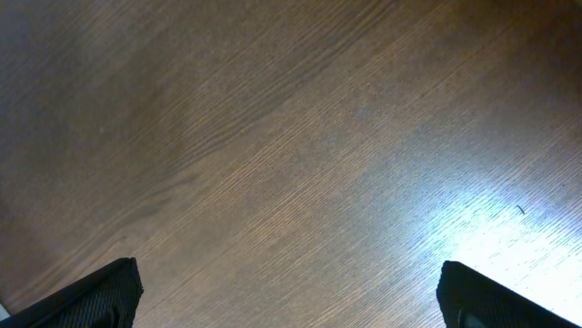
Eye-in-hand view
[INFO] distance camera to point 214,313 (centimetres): 31.1
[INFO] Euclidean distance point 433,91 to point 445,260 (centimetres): 16.0
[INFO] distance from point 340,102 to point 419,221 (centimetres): 13.5
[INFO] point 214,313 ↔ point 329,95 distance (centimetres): 24.2
